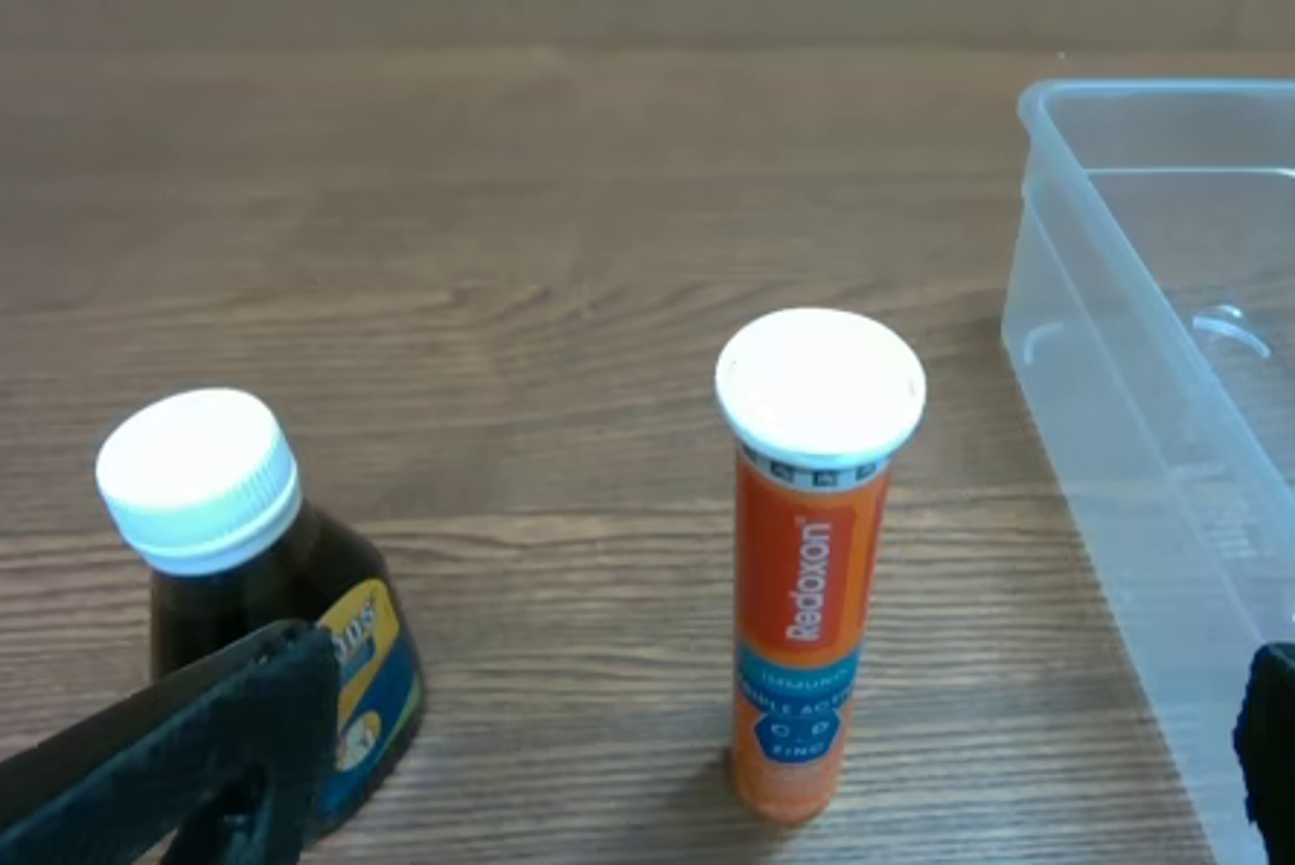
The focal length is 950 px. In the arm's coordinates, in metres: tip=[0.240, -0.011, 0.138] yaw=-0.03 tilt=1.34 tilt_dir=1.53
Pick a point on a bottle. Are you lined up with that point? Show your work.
Bottle: pixel (254, 560)
Where the gripper would land, going straight down: below the image
Error right in the image ≈ -0.096 m
Error up in the image ≈ 0.057 m
Image right, in the arm's axes = (cos(yaw), sin(yaw)) = (cos(-0.03), sin(-0.03)) = (1.000, -0.030)
Image up, in the arm's axes = (-sin(yaw), cos(yaw)) = (0.030, 1.000)
Move = error right × image right + error up × image up = -0.096 × (1.000, -0.030) + 0.057 × (0.030, 1.000) = (-0.094, 0.060) m
New position = tip + move = (0.240, -0.011) + (-0.094, 0.060) = (0.146, 0.049) m
Distance to move = √((-0.094)² + 0.060²) = 0.112 m
Lined up (within 0.02 m)? 0.112 ≥ 0.02, so no
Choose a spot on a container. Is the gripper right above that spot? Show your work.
Container: pixel (1278, 278)
Where the gripper would land, going straight down: below the image
Error right in the image ≈ 0.200 m
Error up in the image ≈ 0.252 m
Image right, in the arm's axes = (cos(yaw), sin(yaw)) = (cos(-0.03), sin(-0.03)) = (1.000, -0.030)
Image up, in the arm's axes = (-sin(yaw), cos(yaw)) = (0.030, 1.000)
Move = error right × image right + error up × image up = 0.200 × (1.000, -0.030) + 0.252 × (0.030, 1.000) = (0.208, 0.246) m
New position = tip + move = (0.240, -0.011) + (0.208, 0.246) = (0.448, 0.235) m
Distance to move = √(0.208² + 0.246²) = 0.322 m
Lined up (within 0.02 m)? 0.322 ≥ 0.02, so no
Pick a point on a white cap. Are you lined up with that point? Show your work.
White cap: pixel (196, 470)
Where the gripper would land, going straight down: below the image
Error right in the image ≈ -0.102 m
Error up in the image ≈ 0.061 m
Image right, in the arm's axes = (cos(yaw), sin(yaw)) = (cos(-0.03), sin(-0.03)) = (1.000, -0.030)
Image up, in the arm's axes = (-sin(yaw), cos(yaw)) = (0.030, 1.000)
Move = error right × image right + error up × image up = -0.102 × (1.000, -0.030) + 0.061 × (0.030, 1.000) = (-0.100, 0.064) m
New position = tip + move = (0.240, -0.011) + (-0.100, 0.064) = (0.140, 0.053) m
Distance to move = √((-0.100)² + 0.064²) = 0.119 m
Lined up (within 0.02 m)? 0.119 ≥ 0.02, so no
